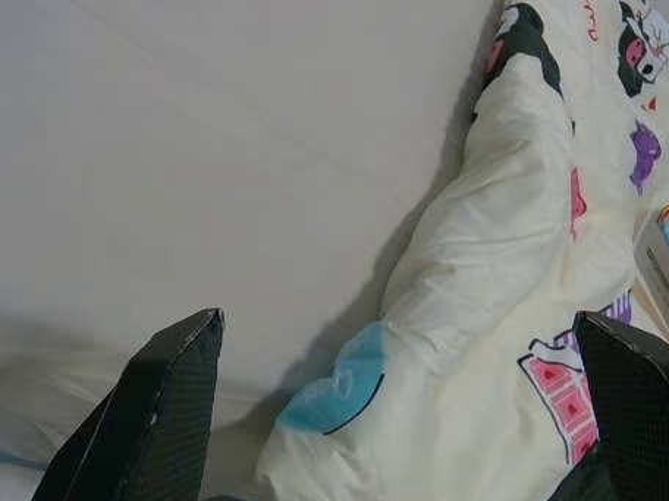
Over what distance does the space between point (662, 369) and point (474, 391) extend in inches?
12.23

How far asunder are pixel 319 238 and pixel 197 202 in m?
0.09

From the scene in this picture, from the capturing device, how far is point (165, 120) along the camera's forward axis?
0.37 meters

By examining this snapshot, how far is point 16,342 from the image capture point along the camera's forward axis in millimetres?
310

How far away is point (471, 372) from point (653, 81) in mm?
741

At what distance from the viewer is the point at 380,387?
32.2cm

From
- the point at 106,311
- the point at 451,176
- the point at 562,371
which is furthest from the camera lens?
the point at 451,176

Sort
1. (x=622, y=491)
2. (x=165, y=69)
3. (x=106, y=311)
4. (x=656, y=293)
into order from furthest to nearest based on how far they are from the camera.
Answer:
(x=656, y=293) > (x=165, y=69) > (x=106, y=311) > (x=622, y=491)

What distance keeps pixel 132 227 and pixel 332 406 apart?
0.502 feet

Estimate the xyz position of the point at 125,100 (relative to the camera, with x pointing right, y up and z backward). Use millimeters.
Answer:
(-129, 94, -360)

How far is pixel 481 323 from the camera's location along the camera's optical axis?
0.39 meters

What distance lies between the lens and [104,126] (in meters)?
0.35

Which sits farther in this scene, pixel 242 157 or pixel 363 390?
pixel 242 157

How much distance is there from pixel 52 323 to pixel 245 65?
22.6cm

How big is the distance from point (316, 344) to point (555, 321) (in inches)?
8.20

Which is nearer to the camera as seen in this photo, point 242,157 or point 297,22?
point 242,157

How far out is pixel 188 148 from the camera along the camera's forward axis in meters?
0.37

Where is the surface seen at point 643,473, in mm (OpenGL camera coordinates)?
(47, -34, -85)

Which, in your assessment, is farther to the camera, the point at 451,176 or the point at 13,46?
the point at 451,176

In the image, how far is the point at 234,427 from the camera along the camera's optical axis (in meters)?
0.37

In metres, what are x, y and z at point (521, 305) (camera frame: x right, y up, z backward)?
(0.144, -0.041, -0.435)

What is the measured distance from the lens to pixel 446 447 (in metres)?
0.35

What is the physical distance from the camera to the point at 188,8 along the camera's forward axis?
41.2cm
